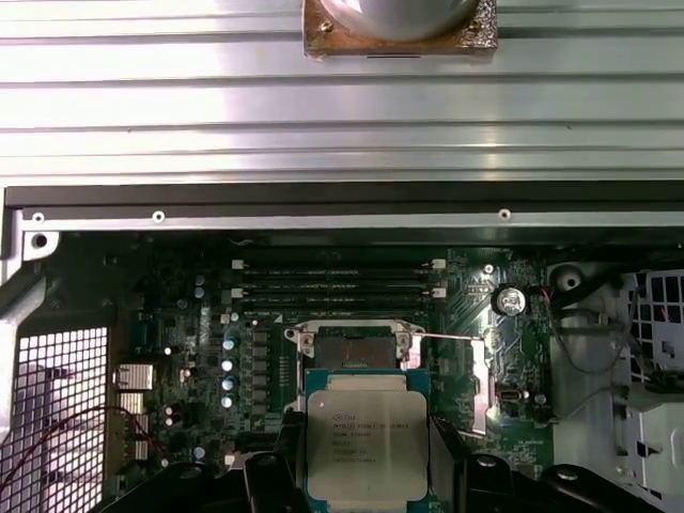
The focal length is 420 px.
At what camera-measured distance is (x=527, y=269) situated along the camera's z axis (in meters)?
0.314

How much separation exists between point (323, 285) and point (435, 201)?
160mm

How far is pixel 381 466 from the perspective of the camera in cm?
14.5

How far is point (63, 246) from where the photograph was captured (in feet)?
0.617

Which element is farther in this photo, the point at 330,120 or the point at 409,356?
the point at 330,120

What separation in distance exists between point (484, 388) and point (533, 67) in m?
0.264

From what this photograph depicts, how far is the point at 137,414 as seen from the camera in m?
0.288

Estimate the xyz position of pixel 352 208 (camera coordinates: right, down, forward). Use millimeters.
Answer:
(4, -21, 168)

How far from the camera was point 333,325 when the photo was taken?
311 millimetres

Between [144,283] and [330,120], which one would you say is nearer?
[144,283]

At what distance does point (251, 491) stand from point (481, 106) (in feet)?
1.109

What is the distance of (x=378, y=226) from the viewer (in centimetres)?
16.8

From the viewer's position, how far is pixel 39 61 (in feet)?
1.173

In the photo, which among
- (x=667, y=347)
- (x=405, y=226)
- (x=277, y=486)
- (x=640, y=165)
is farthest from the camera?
(x=640, y=165)

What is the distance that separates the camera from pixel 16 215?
17.3cm

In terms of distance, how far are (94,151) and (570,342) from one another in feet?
1.356

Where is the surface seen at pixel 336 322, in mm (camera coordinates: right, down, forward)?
(-5, 45, 311)
